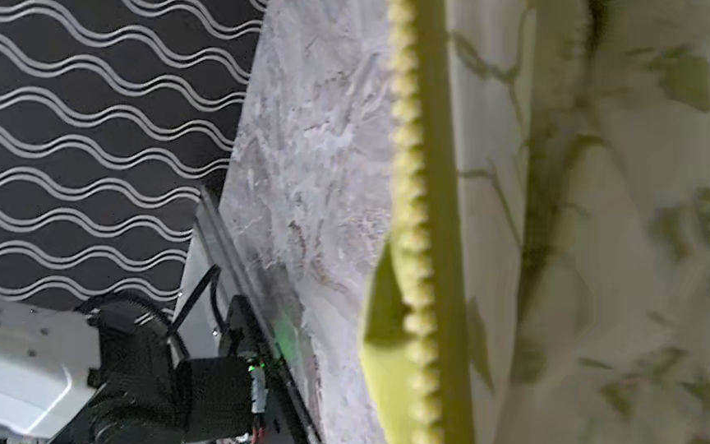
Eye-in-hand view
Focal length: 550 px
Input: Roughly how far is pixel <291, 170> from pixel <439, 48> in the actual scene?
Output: ~17 inches
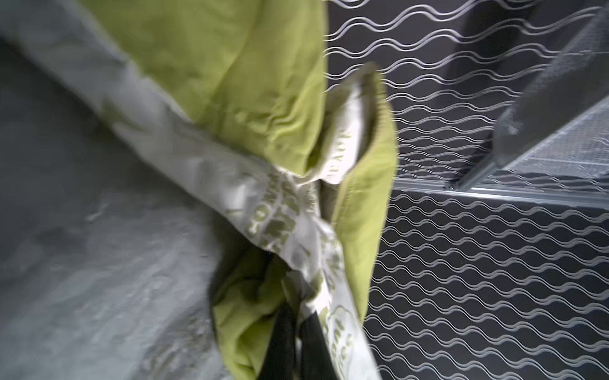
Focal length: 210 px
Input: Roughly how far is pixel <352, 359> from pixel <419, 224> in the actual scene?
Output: ~29 inches
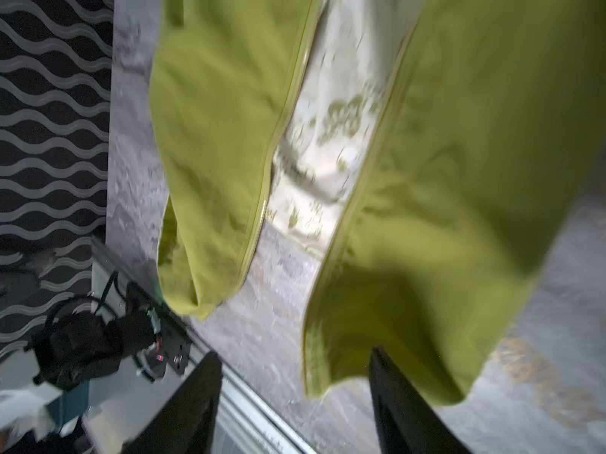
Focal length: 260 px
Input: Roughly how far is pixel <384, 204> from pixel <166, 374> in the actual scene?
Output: ~19 inches
